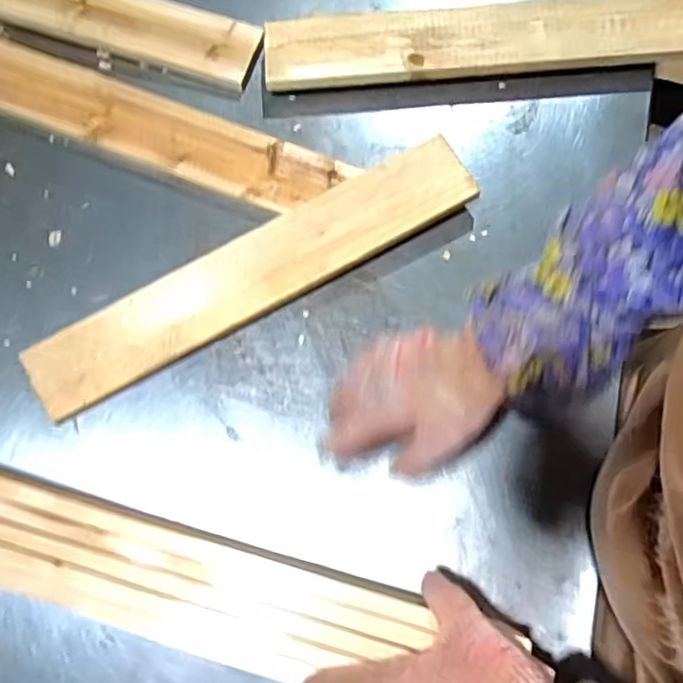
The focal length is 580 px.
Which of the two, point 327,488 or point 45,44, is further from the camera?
point 45,44

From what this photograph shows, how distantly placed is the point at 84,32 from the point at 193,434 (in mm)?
478

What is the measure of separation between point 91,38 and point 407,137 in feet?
1.243

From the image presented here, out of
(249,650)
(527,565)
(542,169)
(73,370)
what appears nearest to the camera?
(249,650)

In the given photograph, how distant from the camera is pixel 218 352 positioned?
57.0 centimetres

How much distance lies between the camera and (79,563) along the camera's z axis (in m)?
0.438

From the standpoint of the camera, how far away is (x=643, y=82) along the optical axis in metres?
0.641

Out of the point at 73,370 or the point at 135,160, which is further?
the point at 135,160

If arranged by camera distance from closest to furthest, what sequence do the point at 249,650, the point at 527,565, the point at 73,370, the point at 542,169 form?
1. the point at 249,650
2. the point at 527,565
3. the point at 73,370
4. the point at 542,169

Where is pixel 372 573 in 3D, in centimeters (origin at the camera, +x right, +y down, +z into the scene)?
(2.8, 20.8, 51.9)

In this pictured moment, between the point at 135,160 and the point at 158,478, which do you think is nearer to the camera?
the point at 158,478

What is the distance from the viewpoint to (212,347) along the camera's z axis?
22.46 inches

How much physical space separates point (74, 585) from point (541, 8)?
72.5 cm

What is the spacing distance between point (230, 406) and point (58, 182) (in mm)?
317

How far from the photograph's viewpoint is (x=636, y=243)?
0.356m

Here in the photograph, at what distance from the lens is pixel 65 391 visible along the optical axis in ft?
1.802

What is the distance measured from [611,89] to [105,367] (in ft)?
2.026

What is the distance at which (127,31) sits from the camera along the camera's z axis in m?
0.661

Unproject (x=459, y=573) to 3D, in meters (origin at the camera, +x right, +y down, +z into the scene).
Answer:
(0.103, 0.203, 0.507)

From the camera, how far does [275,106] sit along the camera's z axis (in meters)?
0.656

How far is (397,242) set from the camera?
0.583 meters

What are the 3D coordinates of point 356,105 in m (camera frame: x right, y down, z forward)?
(0.017, -0.265, 0.649)

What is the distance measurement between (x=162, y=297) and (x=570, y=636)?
472mm
